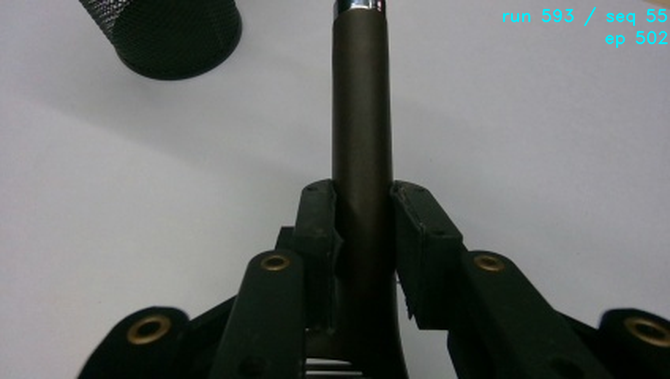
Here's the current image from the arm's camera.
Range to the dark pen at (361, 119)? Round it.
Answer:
8 cm
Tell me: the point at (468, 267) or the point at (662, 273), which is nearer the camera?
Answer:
the point at (468, 267)
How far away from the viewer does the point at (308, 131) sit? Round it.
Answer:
20 cm
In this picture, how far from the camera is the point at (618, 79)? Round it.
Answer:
22 cm
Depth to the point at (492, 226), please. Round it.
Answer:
18 cm
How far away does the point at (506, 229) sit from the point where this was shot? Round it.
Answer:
18 cm
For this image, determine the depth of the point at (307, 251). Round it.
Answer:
7 cm
